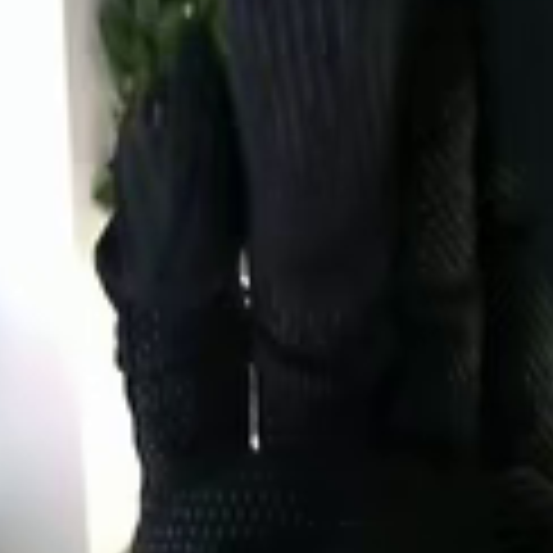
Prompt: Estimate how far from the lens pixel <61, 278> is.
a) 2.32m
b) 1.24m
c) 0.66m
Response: a

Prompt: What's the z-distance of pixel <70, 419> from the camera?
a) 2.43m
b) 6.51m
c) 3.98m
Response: a

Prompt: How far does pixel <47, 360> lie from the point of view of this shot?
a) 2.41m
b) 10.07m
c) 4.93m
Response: a

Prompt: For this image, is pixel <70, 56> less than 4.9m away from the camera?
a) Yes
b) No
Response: a

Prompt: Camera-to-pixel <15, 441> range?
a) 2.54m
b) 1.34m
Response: a

